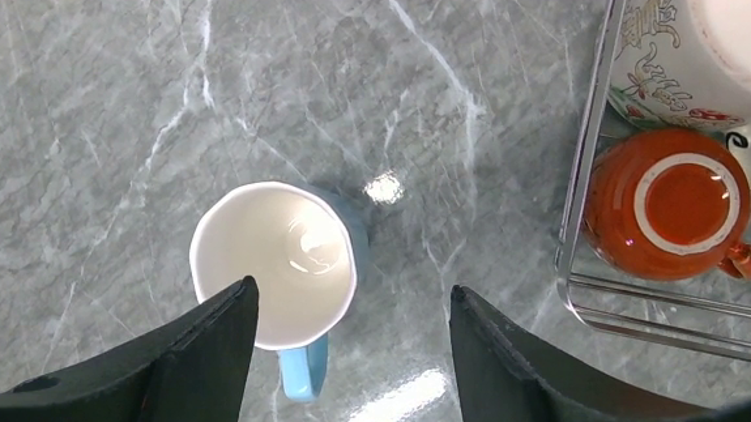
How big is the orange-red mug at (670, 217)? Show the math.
Physical size: about 7.7 cm
Opposite edges: (665, 130), (674, 280)
Size in pixels = sqrt((674 - 665)^2 + (280 - 130)^2) = 150 px
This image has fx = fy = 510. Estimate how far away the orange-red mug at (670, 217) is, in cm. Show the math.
Distance = focal length * physical size / size in pixels = 510 * 7.7 / 150 = 26.2 cm
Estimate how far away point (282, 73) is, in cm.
35.0
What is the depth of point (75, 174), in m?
0.370
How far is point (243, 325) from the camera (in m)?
0.135
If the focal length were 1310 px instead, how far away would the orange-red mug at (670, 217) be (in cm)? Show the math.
Distance = focal length * physical size / size in pixels = 1310 * 7.7 / 150 = 67.2 cm
